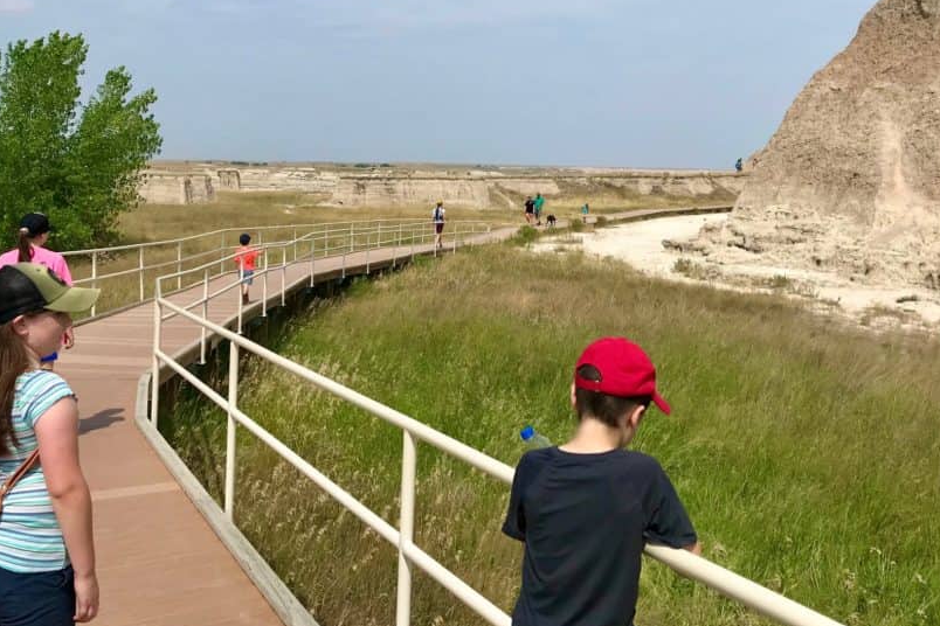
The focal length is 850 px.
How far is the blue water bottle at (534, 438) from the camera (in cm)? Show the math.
Opposite edges: (522, 426), (547, 447)
Real size ≈ 10.0 cm
Apparent size = √((547 − 522)² + (447 − 426)²) = 33 px
Depth = focal length × real size / apparent size = 850 × 10.0 / 33 = 257.6 cm
